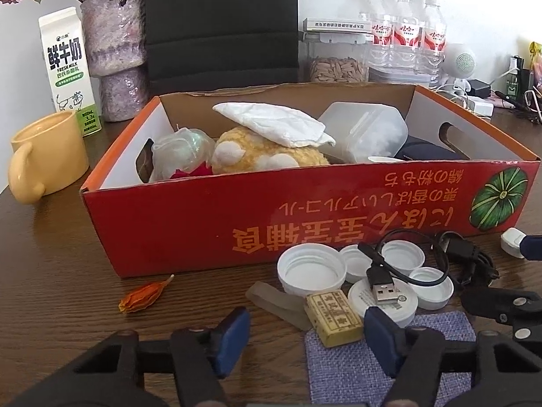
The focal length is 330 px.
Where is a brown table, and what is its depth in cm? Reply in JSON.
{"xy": [47, 282], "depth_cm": 19.1}
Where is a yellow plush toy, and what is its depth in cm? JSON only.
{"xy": [262, 153], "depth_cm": 23.9}
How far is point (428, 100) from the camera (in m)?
0.355
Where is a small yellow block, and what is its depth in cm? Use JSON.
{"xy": [334, 318], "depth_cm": 16.0}
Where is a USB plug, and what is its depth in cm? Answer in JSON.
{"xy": [381, 288], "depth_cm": 17.8}
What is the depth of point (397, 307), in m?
0.171
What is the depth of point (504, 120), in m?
0.546
